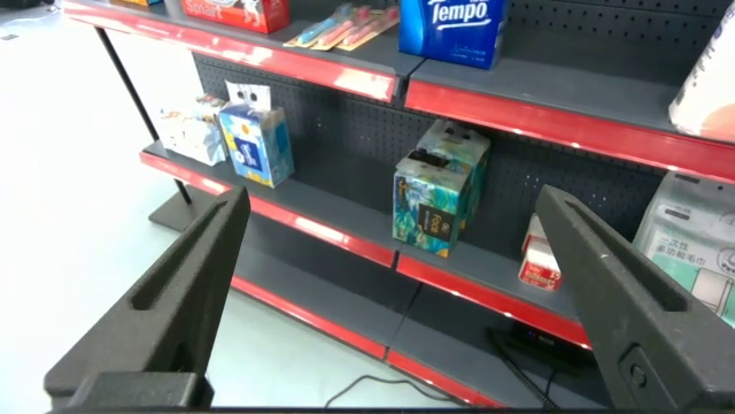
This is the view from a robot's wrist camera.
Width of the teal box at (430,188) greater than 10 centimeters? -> Yes
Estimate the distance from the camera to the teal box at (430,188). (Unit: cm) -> 69.4
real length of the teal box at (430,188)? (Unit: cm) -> 19.2
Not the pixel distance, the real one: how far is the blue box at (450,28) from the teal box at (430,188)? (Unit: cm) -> 26.7
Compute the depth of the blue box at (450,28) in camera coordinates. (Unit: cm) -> 55.5
